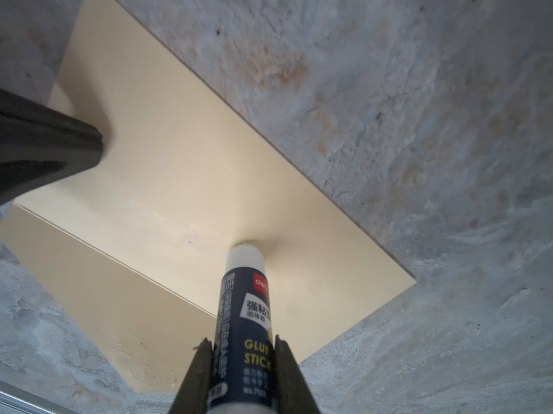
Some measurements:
So is the envelope at pixel (177, 179) further from the camera than 5 cm, would you say? True or false?
Answer:
true
What distance is point (216, 280) from the camera at?
Answer:
Close to 14.7 cm.
What's the distance to the dark blue glue stick at pixel (245, 286) from the camera position?
Answer:
Roughly 10.5 cm.
State how much farther from the camera point (419, 287) is than point (222, 60).
Answer:
Close to 7.0 cm.
